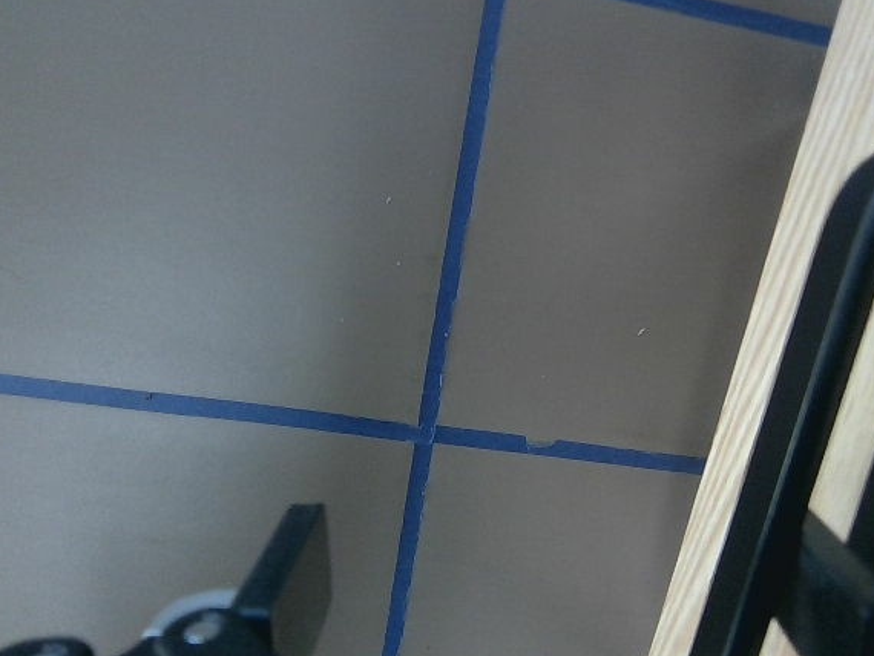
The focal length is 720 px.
**Question:** Gripper needs to face the handle at (801, 445). What's the shift across and up/down?
**Answer:** 4.2 cm to the right, 2.9 cm up

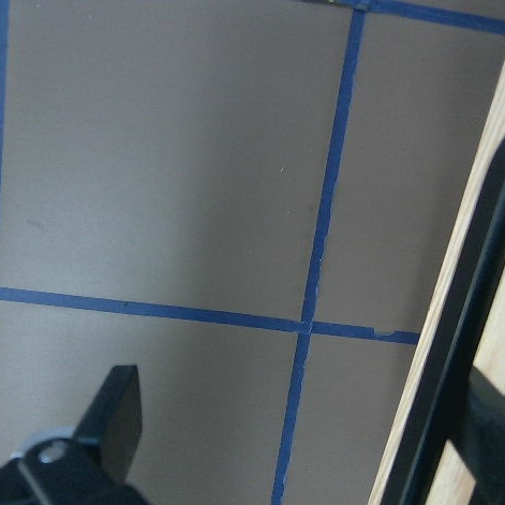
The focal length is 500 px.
**Question:** Gripper needs to face the bar at (481, 268). What's the shift across and up/down?
**Answer:** 4.5 cm to the right, 4.2 cm up

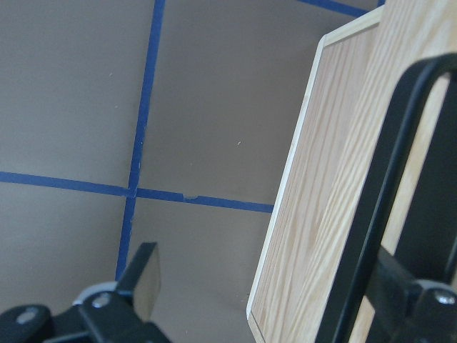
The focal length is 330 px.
**Question:** Gripper needs to face the handle at (385, 179). What's the shift across and up/down?
**Answer:** 4.4 cm to the right, 4.3 cm up

